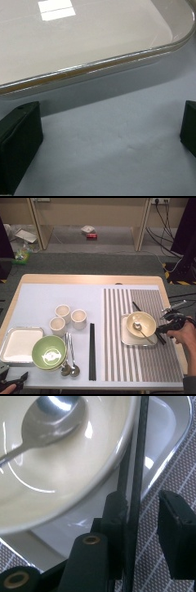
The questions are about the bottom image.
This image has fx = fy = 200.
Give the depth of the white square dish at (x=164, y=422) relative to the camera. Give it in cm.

14.3 centimetres

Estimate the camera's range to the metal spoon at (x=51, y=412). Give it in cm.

13.6 centimetres

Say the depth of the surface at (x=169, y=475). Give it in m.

0.141 metres

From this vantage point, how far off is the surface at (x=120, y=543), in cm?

7.5 centimetres

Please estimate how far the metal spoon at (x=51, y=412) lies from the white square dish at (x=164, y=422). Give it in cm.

7.8 centimetres

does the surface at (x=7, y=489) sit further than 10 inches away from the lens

nope

